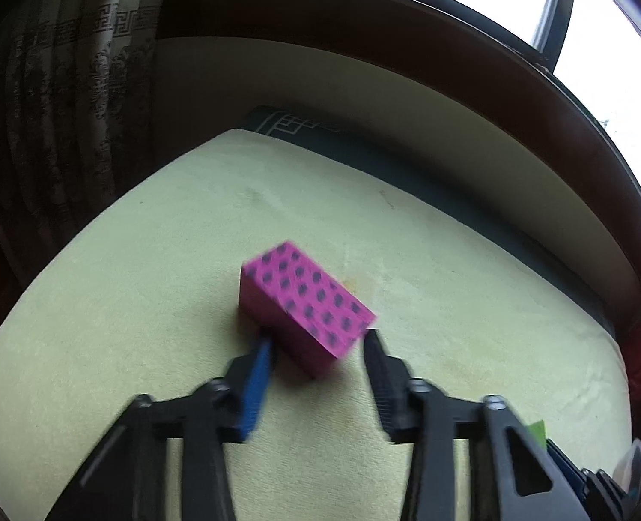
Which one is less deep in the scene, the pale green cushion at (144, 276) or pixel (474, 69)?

Should be the pale green cushion at (144, 276).

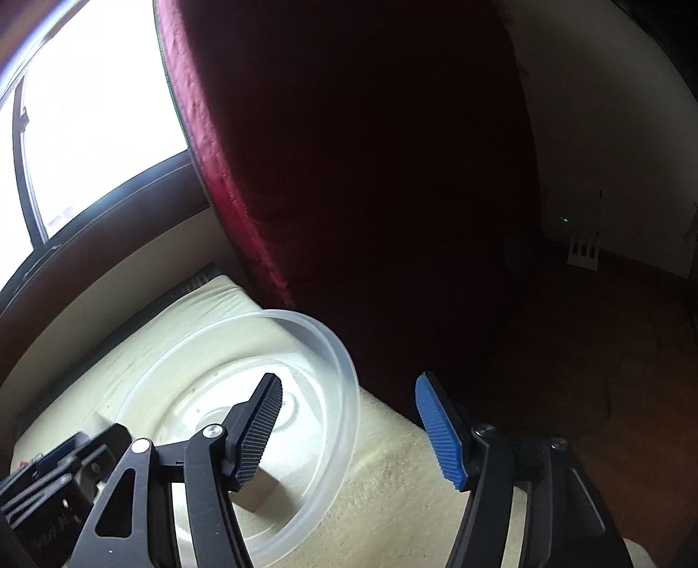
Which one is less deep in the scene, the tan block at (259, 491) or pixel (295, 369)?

Should be the tan block at (259, 491).

